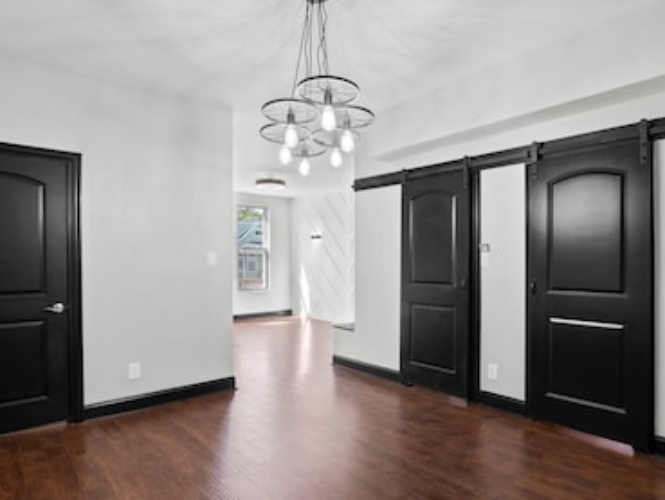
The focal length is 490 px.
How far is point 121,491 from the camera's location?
110 inches

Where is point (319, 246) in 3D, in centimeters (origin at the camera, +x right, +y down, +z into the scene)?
(-23, -7, 1094)

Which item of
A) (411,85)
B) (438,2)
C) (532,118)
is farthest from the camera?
(411,85)

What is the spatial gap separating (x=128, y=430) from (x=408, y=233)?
9.98ft

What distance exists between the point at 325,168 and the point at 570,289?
5.27 metres

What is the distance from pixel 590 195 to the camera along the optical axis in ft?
11.4

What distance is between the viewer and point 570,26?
130 inches

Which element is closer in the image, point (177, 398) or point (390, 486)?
point (390, 486)

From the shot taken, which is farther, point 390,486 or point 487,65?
point 487,65

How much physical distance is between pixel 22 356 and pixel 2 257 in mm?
757

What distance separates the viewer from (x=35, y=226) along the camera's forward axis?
3.97 meters

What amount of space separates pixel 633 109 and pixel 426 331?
2605 mm

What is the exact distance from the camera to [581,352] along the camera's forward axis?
3.47 m

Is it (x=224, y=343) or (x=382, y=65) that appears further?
(x=224, y=343)

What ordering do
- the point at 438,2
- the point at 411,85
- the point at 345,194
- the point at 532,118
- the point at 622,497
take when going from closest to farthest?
1. the point at 622,497
2. the point at 438,2
3. the point at 532,118
4. the point at 411,85
5. the point at 345,194

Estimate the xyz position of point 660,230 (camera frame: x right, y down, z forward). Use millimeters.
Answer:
(2190, -131, 3101)

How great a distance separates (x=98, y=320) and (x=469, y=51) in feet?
12.1

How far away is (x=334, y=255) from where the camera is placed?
1056 centimetres

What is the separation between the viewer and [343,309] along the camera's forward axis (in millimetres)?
10387

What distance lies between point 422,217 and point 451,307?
96cm

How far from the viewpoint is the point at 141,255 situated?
14.7ft

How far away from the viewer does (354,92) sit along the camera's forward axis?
2.78 m

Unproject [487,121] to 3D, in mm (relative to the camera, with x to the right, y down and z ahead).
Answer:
(1316, -1068, 4061)
